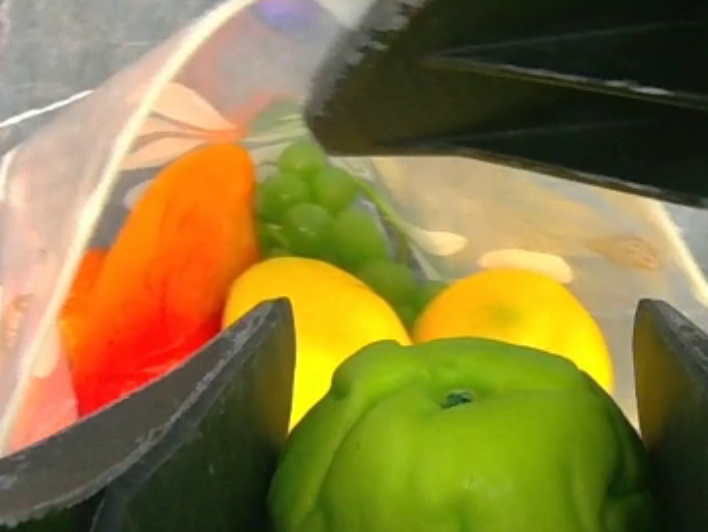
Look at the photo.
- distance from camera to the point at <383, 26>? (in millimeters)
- The camera is 128 millimeters from the point at <383, 26>.
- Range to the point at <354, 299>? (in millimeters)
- The camera is 242 millimeters from the point at <354, 299>.
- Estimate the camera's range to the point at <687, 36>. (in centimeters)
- I'd estimate 11.2 centimeters.
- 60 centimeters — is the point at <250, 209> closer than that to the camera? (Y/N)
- Y
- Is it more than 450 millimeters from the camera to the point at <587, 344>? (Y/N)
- N
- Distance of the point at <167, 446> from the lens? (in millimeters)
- Roughly 92 millimeters from the viewpoint.
